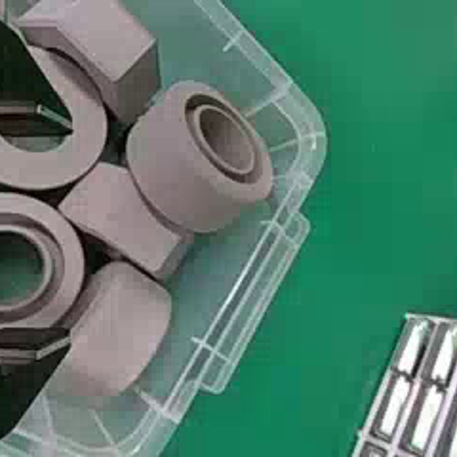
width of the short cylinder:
2 inches
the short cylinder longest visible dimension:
3 inches
